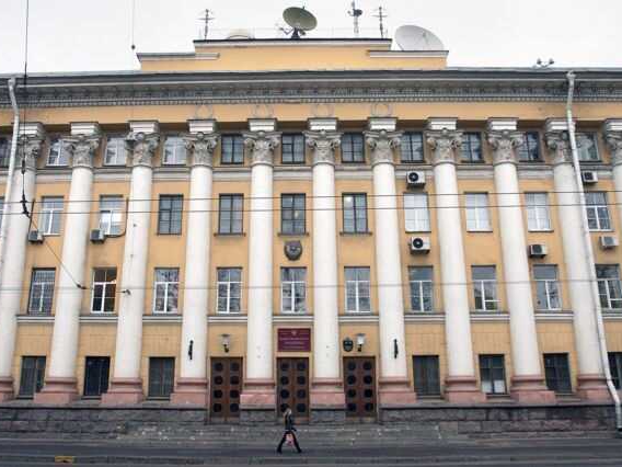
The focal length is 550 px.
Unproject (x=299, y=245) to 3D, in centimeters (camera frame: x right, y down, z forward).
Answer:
(-49, 48, 2296)

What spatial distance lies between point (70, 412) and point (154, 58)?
1568 cm

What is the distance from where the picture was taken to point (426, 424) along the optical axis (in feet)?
68.0

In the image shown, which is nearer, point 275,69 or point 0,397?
point 0,397

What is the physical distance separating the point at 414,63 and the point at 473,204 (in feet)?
23.6

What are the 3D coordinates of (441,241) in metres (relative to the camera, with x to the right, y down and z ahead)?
(5.47, 0.34, 23.03)

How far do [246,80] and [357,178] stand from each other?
6429 mm

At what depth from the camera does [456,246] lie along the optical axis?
2277 cm

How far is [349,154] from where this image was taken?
80.3 feet

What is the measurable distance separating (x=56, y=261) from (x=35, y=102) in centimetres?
733

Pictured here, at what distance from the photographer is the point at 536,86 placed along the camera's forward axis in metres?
24.3

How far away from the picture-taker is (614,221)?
23.9 metres

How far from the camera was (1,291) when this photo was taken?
2201cm

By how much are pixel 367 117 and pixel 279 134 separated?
391cm

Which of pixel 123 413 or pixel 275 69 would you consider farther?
pixel 275 69

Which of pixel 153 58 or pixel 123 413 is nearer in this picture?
pixel 123 413

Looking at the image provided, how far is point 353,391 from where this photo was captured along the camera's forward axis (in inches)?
860

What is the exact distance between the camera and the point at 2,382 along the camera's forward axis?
2110cm

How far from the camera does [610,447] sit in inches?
713

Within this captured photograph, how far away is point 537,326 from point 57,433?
19.3m

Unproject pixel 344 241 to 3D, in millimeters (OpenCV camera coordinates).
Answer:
(1414, 348, 23261)
